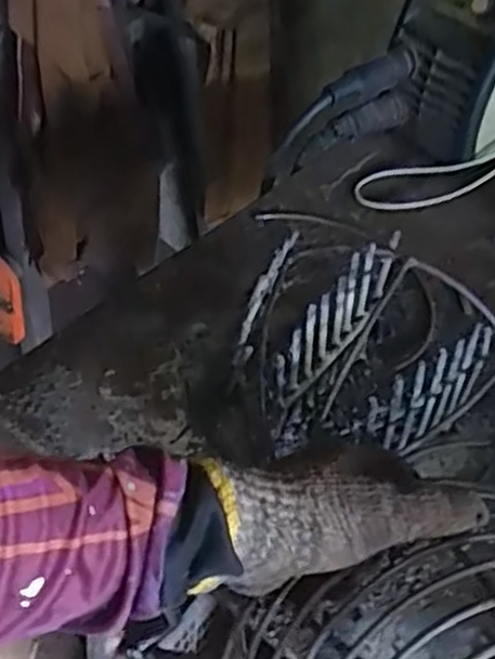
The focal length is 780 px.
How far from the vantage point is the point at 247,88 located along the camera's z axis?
126.8 cm

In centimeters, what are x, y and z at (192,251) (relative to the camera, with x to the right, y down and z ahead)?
(-5.5, -7.5, 75.3)

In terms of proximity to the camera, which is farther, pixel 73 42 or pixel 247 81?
pixel 247 81

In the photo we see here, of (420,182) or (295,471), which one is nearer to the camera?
(295,471)

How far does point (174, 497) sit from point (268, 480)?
5.8cm

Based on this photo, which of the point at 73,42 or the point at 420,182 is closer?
the point at 420,182

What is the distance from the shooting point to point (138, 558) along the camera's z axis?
14.34 inches

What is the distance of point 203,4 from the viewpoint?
1175 millimetres

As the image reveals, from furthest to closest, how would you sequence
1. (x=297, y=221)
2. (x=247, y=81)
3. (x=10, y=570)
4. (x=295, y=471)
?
(x=247, y=81) > (x=297, y=221) > (x=295, y=471) > (x=10, y=570)

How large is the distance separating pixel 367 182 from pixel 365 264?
0.294 metres

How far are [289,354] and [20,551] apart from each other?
0.261m

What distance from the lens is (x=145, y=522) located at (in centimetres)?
36.5

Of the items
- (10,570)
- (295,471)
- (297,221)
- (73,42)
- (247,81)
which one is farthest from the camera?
(247,81)

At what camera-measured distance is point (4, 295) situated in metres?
1.462

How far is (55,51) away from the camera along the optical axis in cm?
104.3

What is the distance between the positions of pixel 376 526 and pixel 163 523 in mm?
117

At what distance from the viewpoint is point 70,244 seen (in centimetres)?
125.2

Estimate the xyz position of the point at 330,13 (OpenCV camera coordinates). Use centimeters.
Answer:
(13.3, -52.0, 131.3)

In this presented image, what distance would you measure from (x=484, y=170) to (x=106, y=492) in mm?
629

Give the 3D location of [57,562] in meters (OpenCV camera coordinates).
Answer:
(-0.087, 0.107, 0.345)

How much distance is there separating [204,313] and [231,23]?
2.172 ft

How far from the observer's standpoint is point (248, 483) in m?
0.402

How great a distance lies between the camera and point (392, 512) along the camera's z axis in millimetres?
417
